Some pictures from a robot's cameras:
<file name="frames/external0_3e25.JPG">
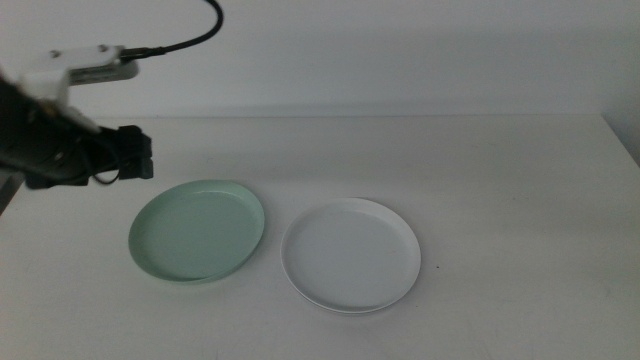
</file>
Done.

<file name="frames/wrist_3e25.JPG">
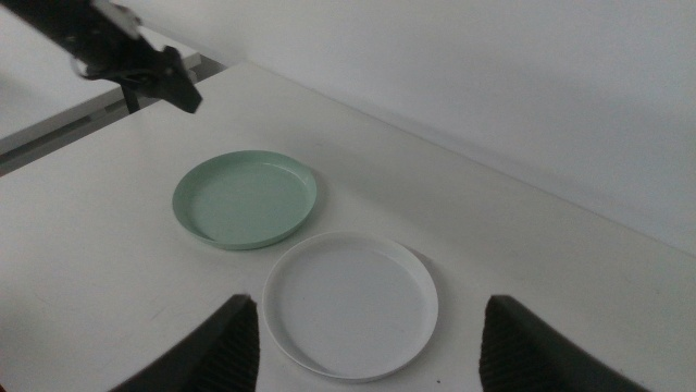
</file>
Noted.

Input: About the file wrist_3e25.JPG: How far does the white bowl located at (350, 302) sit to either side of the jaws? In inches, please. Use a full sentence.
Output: The side-to-side move that centers the gripper on the white bowl located at (350, 302) is 0.1 inches left.
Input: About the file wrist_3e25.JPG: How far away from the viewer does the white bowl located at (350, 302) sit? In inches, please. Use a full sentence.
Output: The camera depth at the white bowl located at (350, 302) is 21.3 inches.
